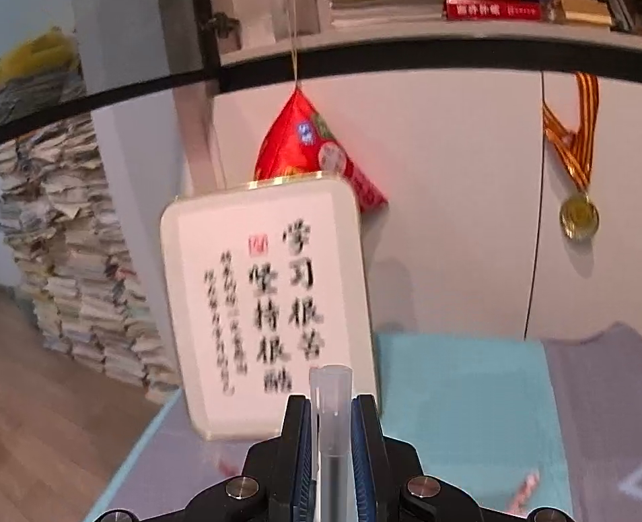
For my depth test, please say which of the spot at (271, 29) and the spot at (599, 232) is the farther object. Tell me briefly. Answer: The more distant is the spot at (271, 29).
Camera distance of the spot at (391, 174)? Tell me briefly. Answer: The spot at (391, 174) sits about 60.0 cm away.
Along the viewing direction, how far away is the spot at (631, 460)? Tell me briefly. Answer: Roughly 27.0 cm.
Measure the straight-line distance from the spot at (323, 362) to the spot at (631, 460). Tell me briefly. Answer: About 31.6 cm, straight-line.
